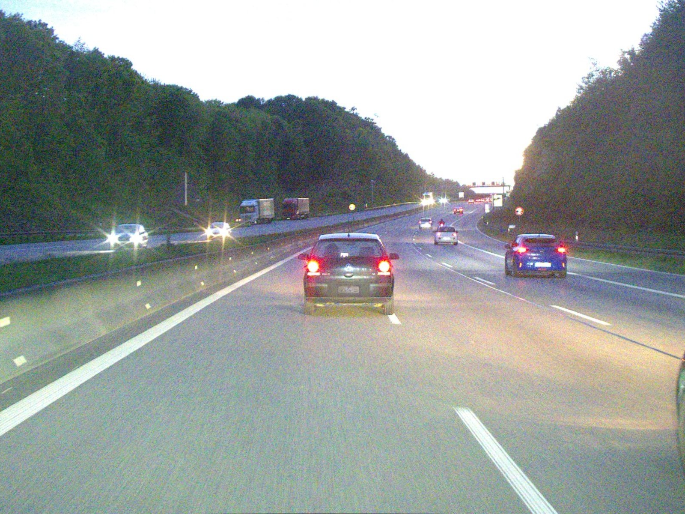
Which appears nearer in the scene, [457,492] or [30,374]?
[457,492]

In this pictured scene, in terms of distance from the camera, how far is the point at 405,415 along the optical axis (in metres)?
12.0

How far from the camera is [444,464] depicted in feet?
31.5

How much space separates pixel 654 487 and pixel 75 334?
10.3 metres

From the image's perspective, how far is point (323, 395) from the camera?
44.0ft

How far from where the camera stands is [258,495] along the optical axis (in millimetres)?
8433

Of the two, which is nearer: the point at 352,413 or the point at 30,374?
the point at 352,413

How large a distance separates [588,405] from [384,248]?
11.4 m

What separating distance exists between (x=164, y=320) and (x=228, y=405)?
11.0 m

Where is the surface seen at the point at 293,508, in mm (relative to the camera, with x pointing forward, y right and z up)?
(8070, -269, -1371)

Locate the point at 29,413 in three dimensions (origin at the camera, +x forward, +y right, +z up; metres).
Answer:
(11.79, -2.53, -1.25)

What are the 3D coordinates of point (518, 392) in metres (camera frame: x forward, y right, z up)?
(13.84, 1.65, -1.27)

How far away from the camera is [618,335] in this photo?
851 inches

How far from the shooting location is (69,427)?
1105cm

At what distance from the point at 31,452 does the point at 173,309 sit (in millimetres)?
16516

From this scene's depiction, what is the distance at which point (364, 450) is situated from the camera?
10172mm

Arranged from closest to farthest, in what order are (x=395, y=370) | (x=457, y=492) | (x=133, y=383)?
(x=457, y=492)
(x=133, y=383)
(x=395, y=370)

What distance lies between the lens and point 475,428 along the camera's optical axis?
11272 millimetres

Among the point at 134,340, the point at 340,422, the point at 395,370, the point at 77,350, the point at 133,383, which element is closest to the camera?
the point at 340,422

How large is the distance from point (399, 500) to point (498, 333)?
1321 cm

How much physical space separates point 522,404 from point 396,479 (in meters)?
4.24

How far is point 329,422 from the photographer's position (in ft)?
38.1

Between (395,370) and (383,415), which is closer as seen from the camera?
(383,415)
